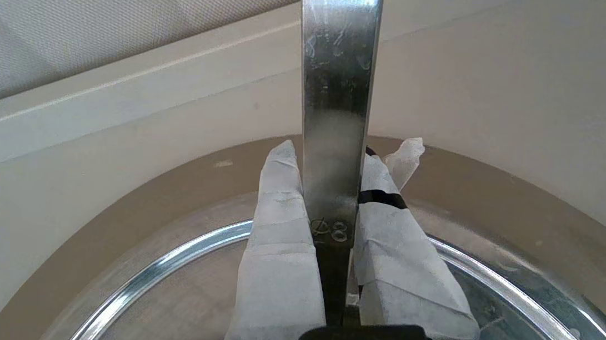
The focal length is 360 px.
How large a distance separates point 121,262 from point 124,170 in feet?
0.170

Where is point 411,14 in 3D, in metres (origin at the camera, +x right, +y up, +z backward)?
(0.058, 0.084, -0.192)

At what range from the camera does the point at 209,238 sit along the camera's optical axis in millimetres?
162

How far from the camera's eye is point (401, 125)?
0.178 m

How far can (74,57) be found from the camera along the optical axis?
188mm

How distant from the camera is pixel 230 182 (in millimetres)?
173

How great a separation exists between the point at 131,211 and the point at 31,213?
6.0cm

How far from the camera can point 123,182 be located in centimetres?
18.4

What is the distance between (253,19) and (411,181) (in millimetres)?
115

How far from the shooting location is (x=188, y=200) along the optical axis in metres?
0.171

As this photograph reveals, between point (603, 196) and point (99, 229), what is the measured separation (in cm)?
22.6

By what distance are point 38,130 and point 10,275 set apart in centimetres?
7.7

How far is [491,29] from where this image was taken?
0.195 metres

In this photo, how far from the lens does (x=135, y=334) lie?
15.0 centimetres

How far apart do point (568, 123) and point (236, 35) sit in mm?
166

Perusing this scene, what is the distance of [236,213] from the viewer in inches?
6.50

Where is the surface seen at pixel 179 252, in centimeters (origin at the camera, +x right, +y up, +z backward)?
(-5.6, -3.7, -16.0)

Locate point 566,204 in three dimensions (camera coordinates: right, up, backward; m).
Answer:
(0.110, -0.015, -0.149)
